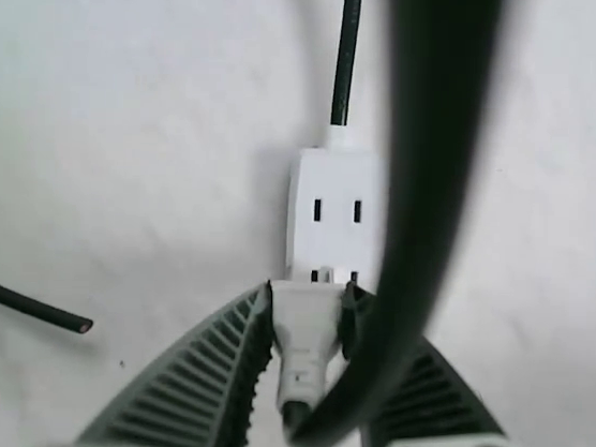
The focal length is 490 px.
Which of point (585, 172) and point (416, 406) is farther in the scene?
point (585, 172)

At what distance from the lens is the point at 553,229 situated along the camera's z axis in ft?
0.504

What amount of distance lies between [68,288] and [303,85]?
4.01 inches

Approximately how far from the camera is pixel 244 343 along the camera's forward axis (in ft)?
0.341

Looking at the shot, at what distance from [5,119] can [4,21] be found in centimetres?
2.8

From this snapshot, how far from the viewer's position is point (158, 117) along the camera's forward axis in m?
0.150

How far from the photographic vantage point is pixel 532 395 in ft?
0.560

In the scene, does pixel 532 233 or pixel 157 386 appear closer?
pixel 157 386

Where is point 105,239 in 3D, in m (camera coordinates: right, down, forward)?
(-0.063, 0.005, 0.160)

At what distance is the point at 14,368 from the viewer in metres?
0.167

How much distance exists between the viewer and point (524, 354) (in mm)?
167

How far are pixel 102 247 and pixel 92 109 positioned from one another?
0.044m

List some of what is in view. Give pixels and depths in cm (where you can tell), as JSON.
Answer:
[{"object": "white plug", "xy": [303, 345], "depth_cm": 11.4}, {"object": "tabletop", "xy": [99, 115], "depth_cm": 14.9}, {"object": "outlet socket", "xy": [336, 183]}]

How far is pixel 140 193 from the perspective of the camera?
0.157 meters

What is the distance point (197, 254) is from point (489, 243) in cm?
9.4

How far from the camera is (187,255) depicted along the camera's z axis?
16.2 centimetres

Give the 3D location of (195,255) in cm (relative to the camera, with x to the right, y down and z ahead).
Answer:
(-3.4, 1.1, 16.2)

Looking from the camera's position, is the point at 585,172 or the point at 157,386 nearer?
the point at 157,386
